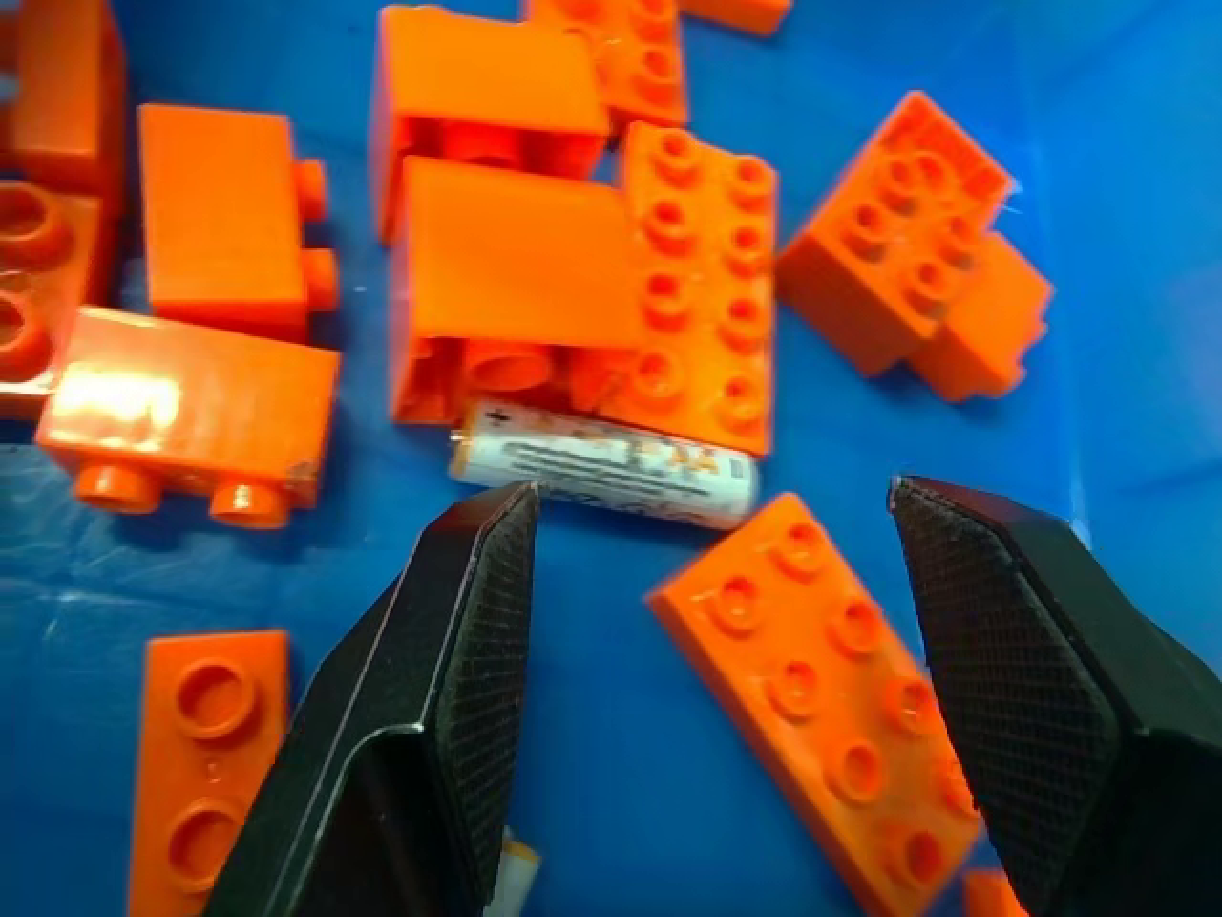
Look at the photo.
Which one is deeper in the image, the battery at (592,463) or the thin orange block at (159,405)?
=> The battery, by depth.
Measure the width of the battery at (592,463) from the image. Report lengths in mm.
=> roughly 13 mm
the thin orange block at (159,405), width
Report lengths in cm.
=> Around 2.2 cm across.
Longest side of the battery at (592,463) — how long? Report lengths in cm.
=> Looks like 5.0 cm.
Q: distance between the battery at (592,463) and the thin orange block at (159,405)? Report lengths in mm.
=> Just about 60 mm.
